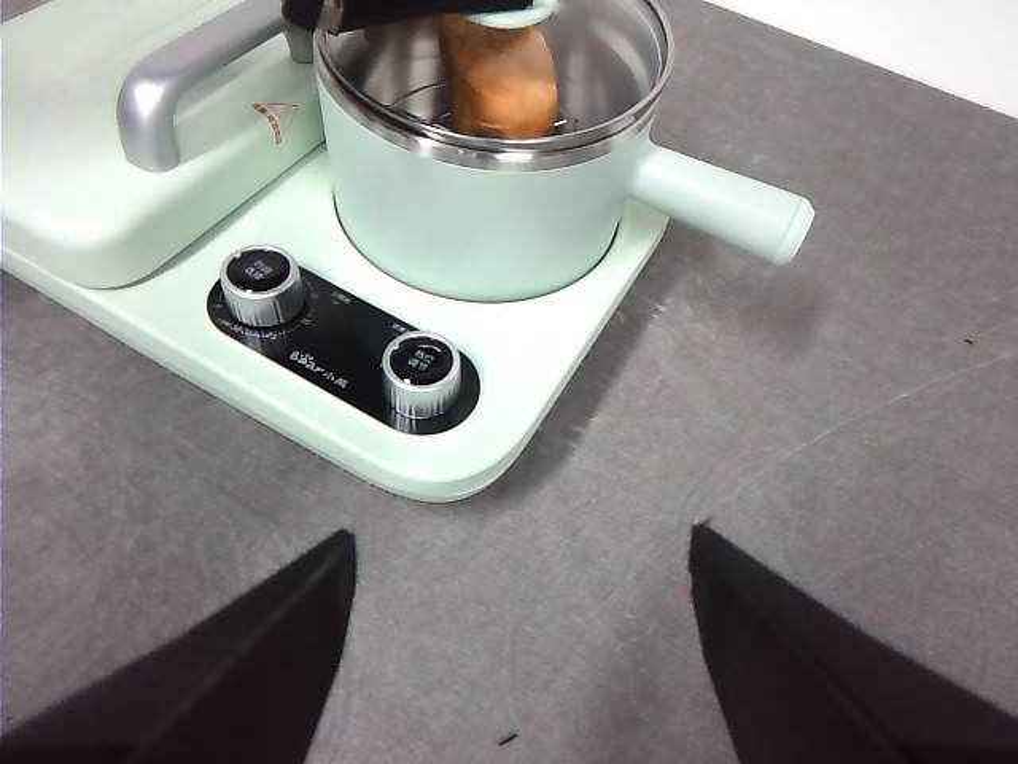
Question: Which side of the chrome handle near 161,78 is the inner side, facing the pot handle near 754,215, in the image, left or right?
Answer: right

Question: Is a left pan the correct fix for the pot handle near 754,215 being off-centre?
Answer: no

